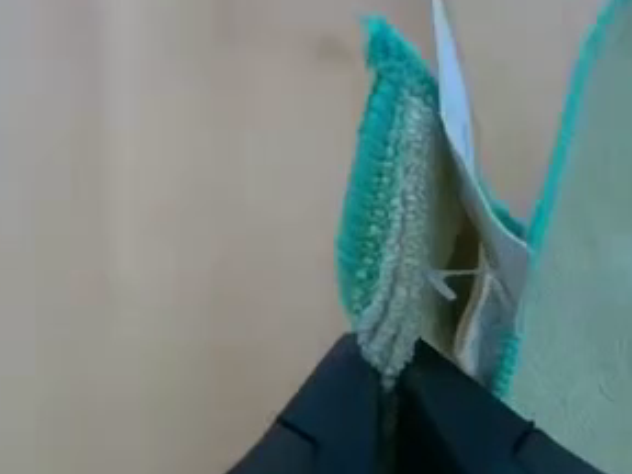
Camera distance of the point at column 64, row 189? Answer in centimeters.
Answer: 26.6
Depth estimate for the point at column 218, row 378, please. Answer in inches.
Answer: 9.7
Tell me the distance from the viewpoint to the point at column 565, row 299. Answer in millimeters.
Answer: 255
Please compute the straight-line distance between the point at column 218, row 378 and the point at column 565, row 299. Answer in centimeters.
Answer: 12.7
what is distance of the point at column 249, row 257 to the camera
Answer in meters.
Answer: 0.261
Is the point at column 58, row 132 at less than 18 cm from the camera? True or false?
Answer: False
